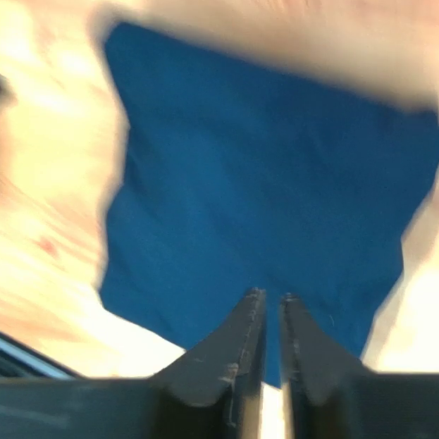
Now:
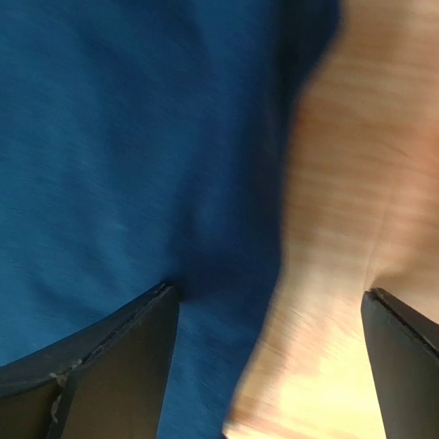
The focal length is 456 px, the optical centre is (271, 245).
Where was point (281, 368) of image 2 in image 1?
[398, 347]
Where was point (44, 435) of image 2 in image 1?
on the gripper
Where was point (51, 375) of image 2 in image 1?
on the gripper
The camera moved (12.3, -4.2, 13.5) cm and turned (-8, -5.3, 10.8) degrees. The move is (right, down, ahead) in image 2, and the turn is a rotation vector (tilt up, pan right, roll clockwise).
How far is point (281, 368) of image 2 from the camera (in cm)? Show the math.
Match in image 1: (398, 347)
Lens distortion: small
With the camera's turn undone = (398, 347) rotated by (8, 5.3, -10.8) degrees = (453, 255)
Shift in x = 453 - 281 = 172 px
Pixels from centre = 453 - 271 = 182 px
Depth = (focal length × move right - pixels from centre × move ahead) / shift = (456 × 12.3 - 182 × 13.5) / 172 = (5608.8 - 2457) / 172 = 3151.8 / 172 = 18.3 cm
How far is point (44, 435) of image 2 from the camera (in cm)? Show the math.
Match in image 1: it moves with the camera, so can't triangulate
Depth by eye ≈ 6.7 cm
